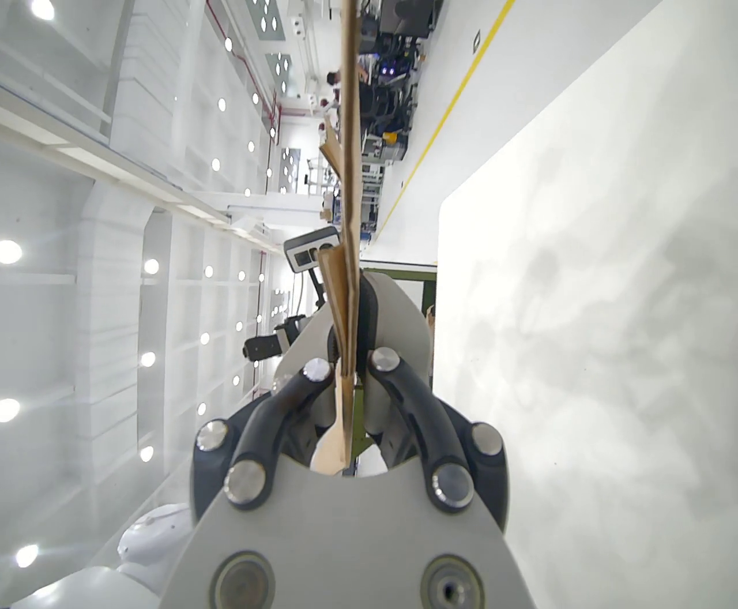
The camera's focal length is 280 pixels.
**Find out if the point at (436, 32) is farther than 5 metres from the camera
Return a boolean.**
False

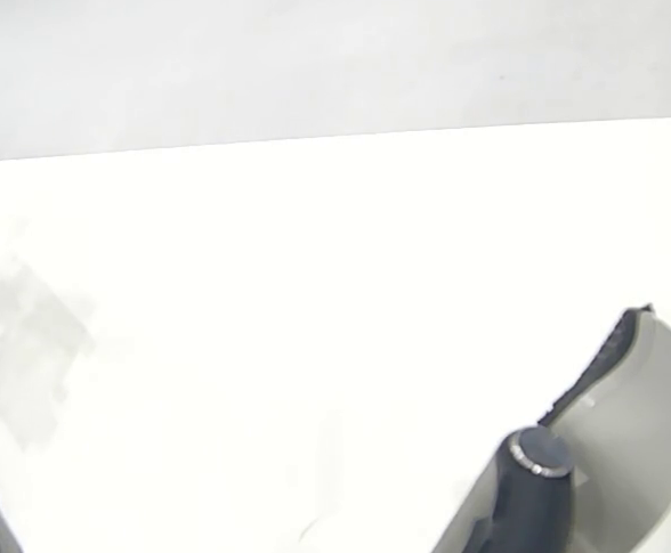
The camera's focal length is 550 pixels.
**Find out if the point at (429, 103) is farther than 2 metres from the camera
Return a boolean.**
False

